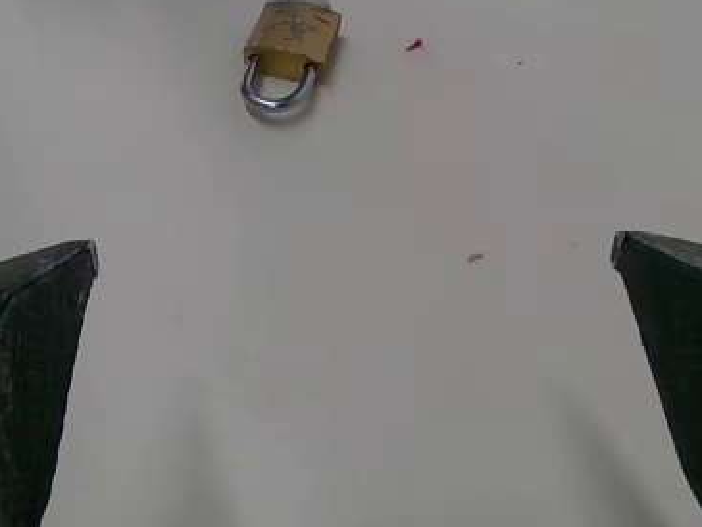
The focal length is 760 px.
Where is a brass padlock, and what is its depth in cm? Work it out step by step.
Pixel: (297, 29)
Edges: (253, 34), (324, 68)
Size in the image = √((324 - 253)² + (68 - 34)²) = 79 px
Physical size ≈ 2.3 cm
Distance from the camera = focal length × physical size / size in the image = 760 × 2.3 / 79 = 22.1 cm
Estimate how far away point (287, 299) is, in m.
0.175
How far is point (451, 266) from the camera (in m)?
0.178
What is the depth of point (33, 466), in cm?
7.9
